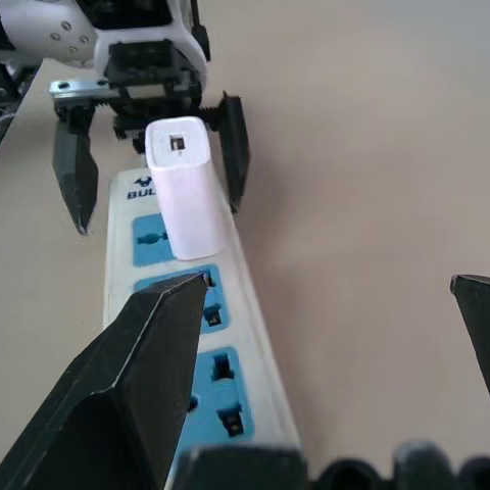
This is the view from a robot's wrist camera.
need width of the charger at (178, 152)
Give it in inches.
0.9 in.

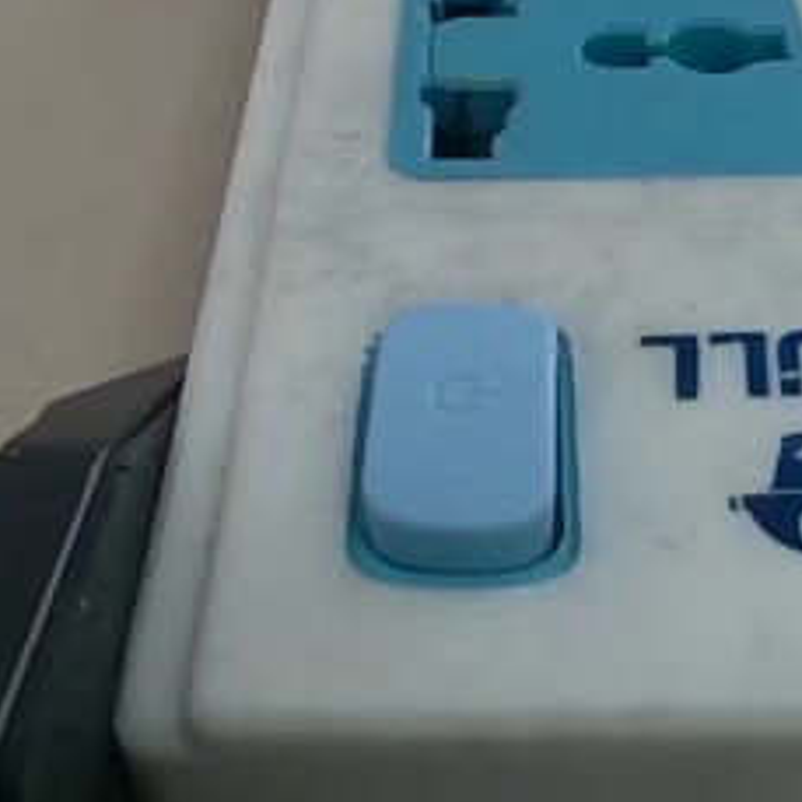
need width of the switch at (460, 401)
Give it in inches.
0.4 in.

